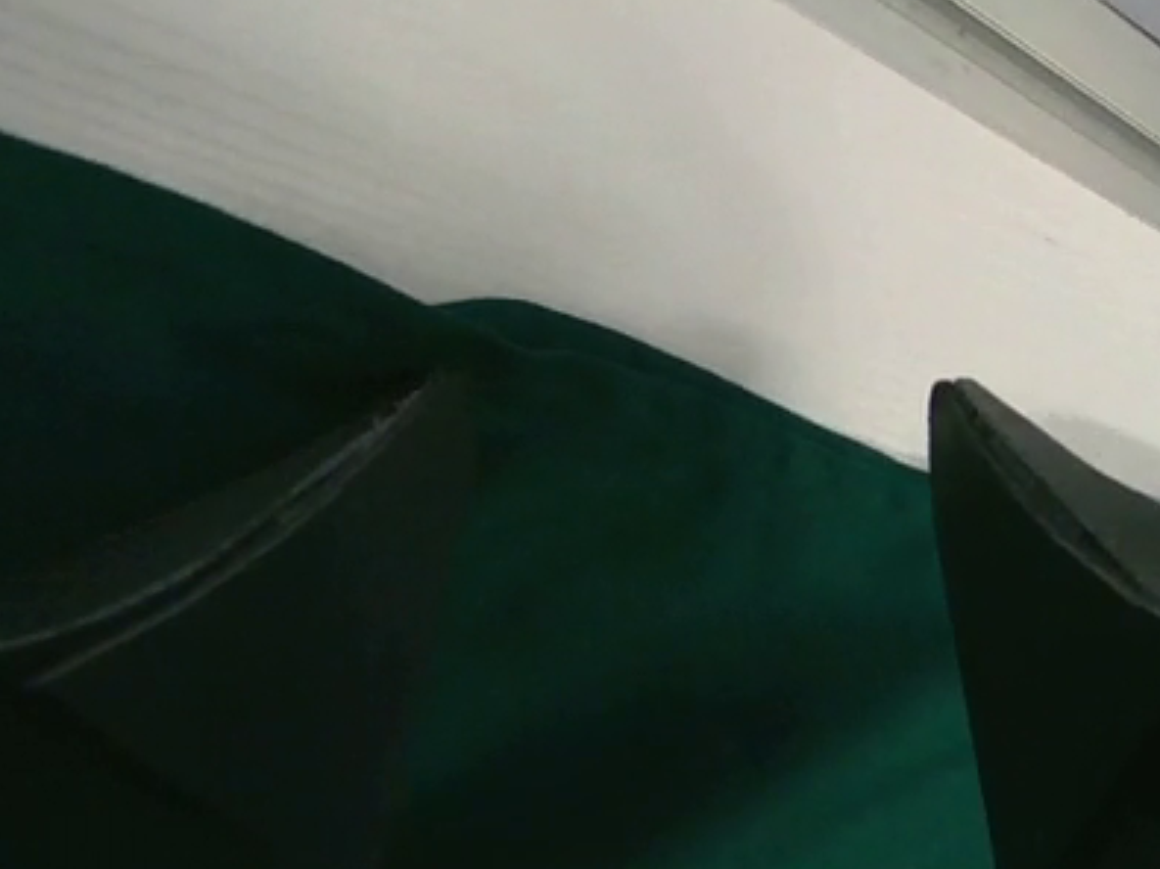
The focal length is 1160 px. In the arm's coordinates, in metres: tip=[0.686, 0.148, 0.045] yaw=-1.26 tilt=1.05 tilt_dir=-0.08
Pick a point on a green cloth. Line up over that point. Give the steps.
Green cloth: at (694, 744)
Going straight down, the gripper lands at: (633, 390)
Error right in the image ≈ 0.013 m
Error up in the image ≈ -0.052 m
Image right, in the arm's axes = (cos(yaw), sin(yaw)) = (cos(-1.26), sin(-1.26)) = (0.306, -0.952)
Image up, in the arm's axes = (-sin(yaw), cos(yaw)) = (0.952, 0.306)
Move = error right · image right + error up · image up = 0.013 · (0.306, -0.952) + (-0.052) · (0.952, 0.306) = (-0.046, -0.028) m
Target = tip + move = (0.686, 0.148) + (-0.046, -0.028) = (0.640, 0.120) m
Length of the move = √((-0.046)² + (-0.028)²) = 0.054 m
Already lined up (within 0.02 m)? 0.054 ≥ 0.02, so no
